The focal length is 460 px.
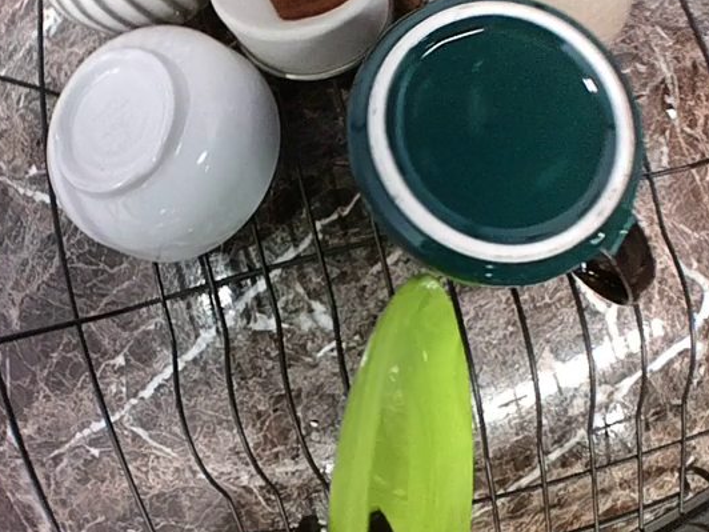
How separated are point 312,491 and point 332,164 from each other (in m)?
0.172

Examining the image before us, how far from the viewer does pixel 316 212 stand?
22.1 centimetres

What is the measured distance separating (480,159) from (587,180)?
0.028 m

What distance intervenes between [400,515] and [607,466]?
15.5cm

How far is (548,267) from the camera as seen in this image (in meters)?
0.105

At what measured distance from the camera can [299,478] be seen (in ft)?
0.745

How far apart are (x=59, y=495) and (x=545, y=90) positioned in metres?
0.365

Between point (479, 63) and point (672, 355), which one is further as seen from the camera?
point (672, 355)

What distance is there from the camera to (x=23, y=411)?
0.252m

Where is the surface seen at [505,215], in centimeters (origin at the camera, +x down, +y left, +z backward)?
(-1.2, -3.6, -10.5)

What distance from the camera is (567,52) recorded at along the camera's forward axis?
0.101 meters

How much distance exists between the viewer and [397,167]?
0.109 m

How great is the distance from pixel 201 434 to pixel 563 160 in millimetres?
223

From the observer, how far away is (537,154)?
10.4cm

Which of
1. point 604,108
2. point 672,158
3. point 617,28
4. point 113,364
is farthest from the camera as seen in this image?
point 113,364

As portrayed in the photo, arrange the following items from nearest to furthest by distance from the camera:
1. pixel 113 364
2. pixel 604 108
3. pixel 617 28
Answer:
pixel 604 108 → pixel 617 28 → pixel 113 364

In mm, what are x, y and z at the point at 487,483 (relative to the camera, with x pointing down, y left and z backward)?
(113, -71, -214)

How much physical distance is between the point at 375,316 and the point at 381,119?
12.6cm

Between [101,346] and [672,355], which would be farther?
[101,346]

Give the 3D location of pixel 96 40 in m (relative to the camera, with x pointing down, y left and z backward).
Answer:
(-0.145, 0.161, -0.234)

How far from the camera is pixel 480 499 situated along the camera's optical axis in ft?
0.689

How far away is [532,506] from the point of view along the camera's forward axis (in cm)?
21.1

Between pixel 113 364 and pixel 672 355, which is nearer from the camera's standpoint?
pixel 672 355
